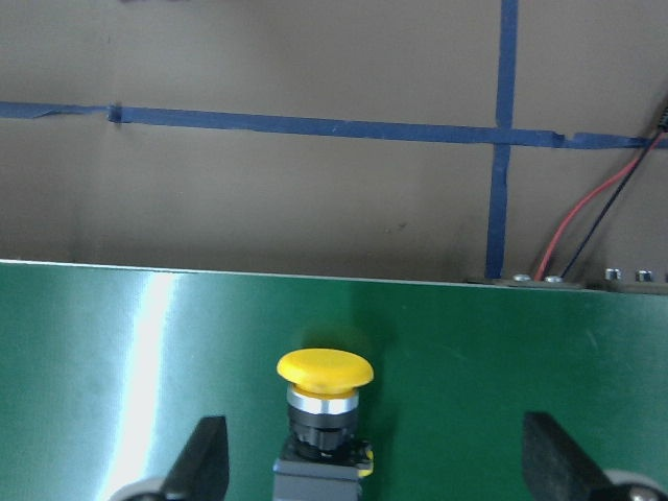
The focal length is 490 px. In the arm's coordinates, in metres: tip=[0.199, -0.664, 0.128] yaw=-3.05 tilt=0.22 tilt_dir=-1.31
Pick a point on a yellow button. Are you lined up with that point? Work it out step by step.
Yellow button: pixel (326, 373)
Where the gripper would land: (368, 391)
Offset right in the picture ≈ -0.017 m
Offset up in the picture ≈ 0.012 m
Picture right, in the arm's axes = (cos(yaw), sin(yaw)) = (cos(-3.05), sin(-3.05)) = (-0.996, -0.091)
Picture up, in the arm's axes = (-sin(yaw), cos(yaw)) = (0.091, -0.996)
Move = offset right * picture right + offset up * picture up = -0.017 * (-0.996, -0.091) + 0.012 * (0.091, -0.996) = (0.018, -0.010) m
Goal = tip + move = (0.199, -0.664) + (0.018, -0.010) = (0.217, -0.674) m
Distance to move = sqrt(0.018^2 + (-0.010)^2) = 0.021 m
Lined up (within 0.02 m)? 0.021 >= 0.02, so no
